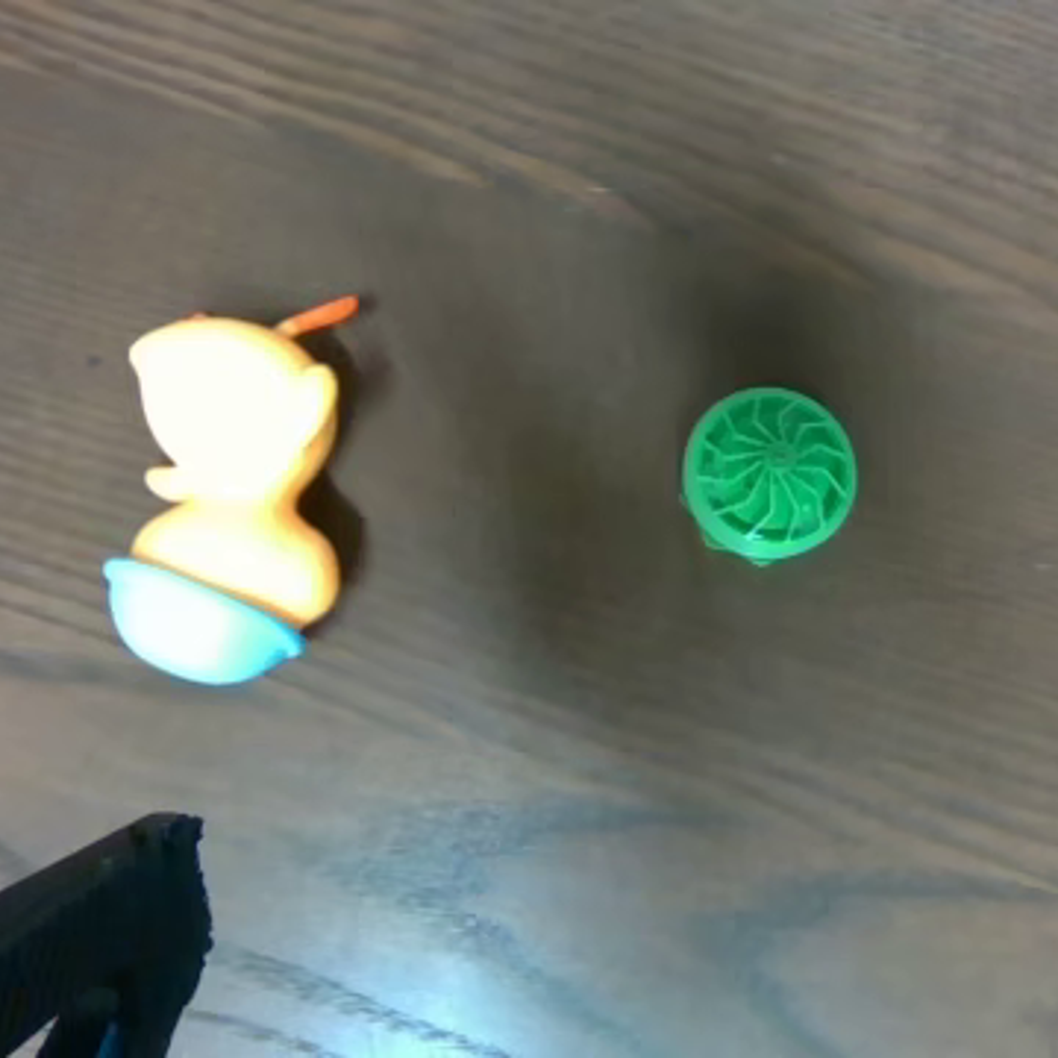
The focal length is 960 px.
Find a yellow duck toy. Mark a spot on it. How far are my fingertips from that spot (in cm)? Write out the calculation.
Where the fingertips would meet: at (638, 869), depth ≈ 9.5 cm
Yellow duck toy: at (224, 583), depth ≈ 24.8 cm
Forward = object depth − fingertip depth = 24.8 − 9.5 = 15.3 cm
Right of the fingertips ≈ -10.9 cm
Down from the fingertips ≈ -2.0 cm
Total distance = √(forward² + right² + down²) = √(15.3² + (-10.9)² + (-2.0)²) = 18.9 cm
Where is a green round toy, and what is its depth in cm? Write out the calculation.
Position in the image: (768, 480)
Opposite edges: (691, 512), (844, 436)
Apparent span = √((844 − 691)² + (512 − 436)²) = 171 px
True span ≈ 5.1 cm
Distance = focal length × true span / apparent span = 960 × 5.1 / 171 = 28.6 cm
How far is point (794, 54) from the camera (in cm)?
34.4
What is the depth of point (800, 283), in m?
0.324
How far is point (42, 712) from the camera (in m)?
0.277
